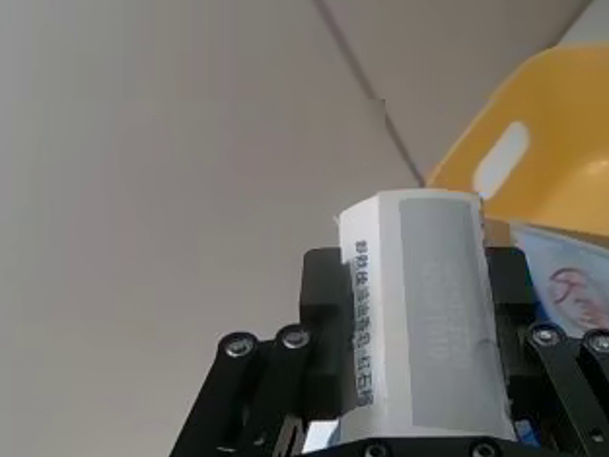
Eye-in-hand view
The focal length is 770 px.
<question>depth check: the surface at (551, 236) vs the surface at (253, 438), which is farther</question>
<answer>surface at (551, 236)</answer>
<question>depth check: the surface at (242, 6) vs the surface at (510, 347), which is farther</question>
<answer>surface at (242, 6)</answer>
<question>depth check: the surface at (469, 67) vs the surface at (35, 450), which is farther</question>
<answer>surface at (469, 67)</answer>
